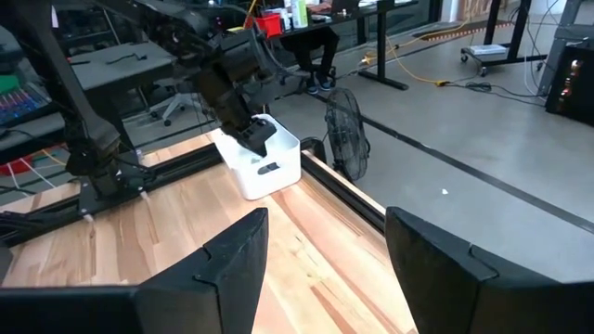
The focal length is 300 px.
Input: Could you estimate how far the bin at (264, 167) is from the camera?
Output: Roughly 559 millimeters
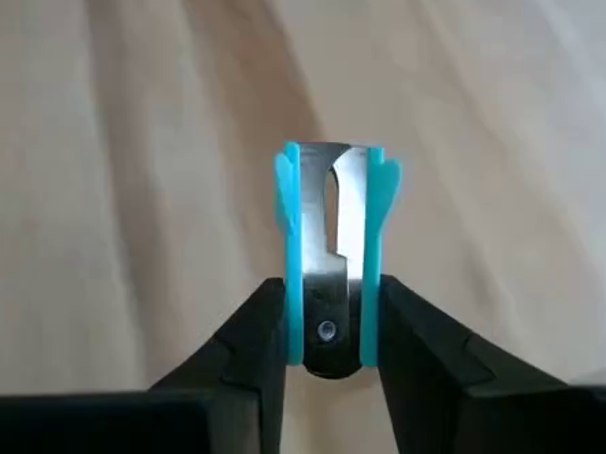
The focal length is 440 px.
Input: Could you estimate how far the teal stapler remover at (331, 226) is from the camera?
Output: Roughly 102 millimeters
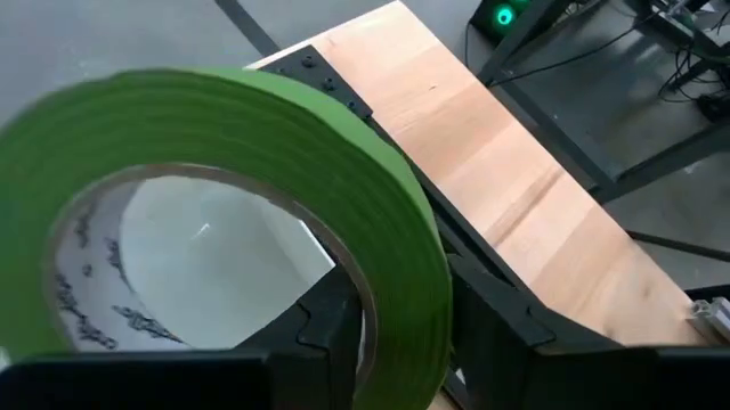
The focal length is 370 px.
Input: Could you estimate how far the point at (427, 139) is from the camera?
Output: Roughly 268 millimeters
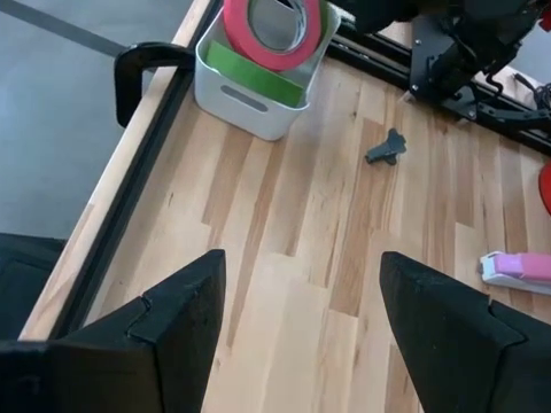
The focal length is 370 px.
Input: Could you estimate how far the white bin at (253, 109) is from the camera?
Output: Roughly 442 millimeters
